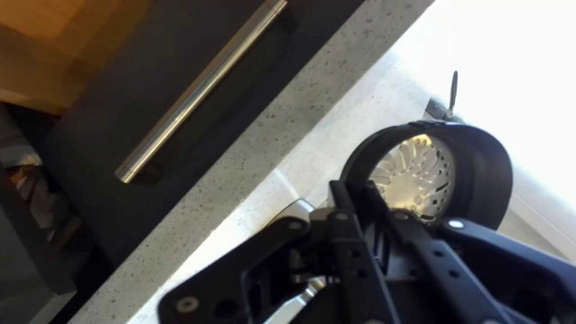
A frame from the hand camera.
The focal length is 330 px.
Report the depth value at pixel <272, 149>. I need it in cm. Somewhere near 22.7 cm.
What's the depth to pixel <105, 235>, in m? I'd say 0.272 m.
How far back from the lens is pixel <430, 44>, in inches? About 10.4 in.
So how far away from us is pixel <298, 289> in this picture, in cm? Maybe 12.1 cm.
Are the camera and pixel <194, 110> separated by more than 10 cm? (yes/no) Yes
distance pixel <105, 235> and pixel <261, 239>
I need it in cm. Estimated: 21.8 cm.
